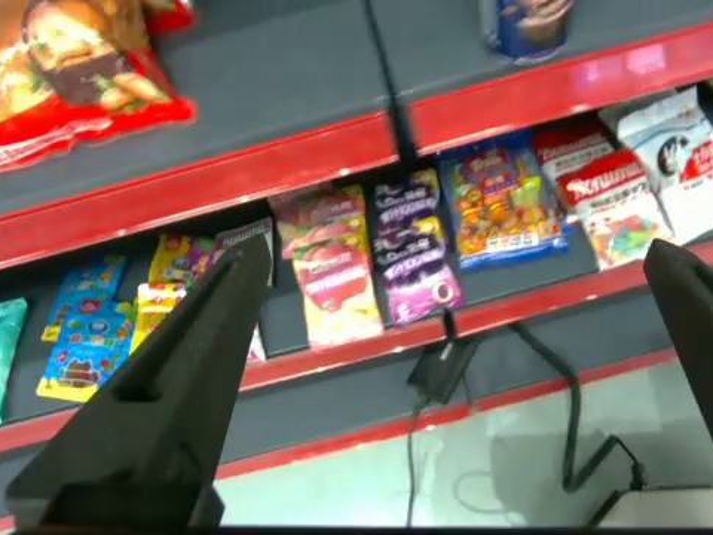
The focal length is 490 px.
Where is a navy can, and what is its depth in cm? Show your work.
Pixel: (522, 23)
Opposite edges: (483, 31), (566, 31)
Apparent span = 566 - 483 = 83 px
Physical span ≈ 5.8 cm
Distance from the camera = focal length · physical span / apparent span = 490 · 5.8 / 83 = 34.2 cm
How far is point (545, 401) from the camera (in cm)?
109.3
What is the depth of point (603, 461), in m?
1.051
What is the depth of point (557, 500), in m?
1.037
